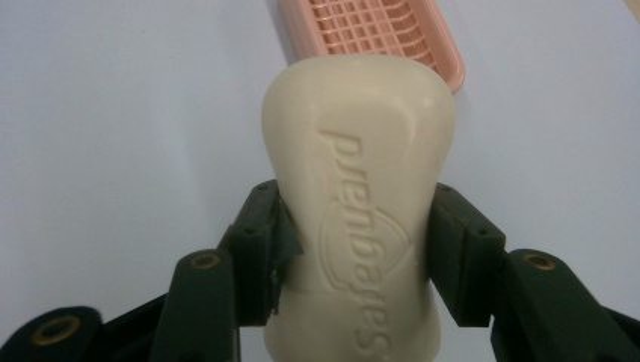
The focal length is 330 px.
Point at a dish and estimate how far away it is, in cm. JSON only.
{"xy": [378, 35], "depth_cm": 19.9}
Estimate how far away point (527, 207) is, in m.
0.21
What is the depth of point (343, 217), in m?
0.08
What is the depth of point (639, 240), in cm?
21.5
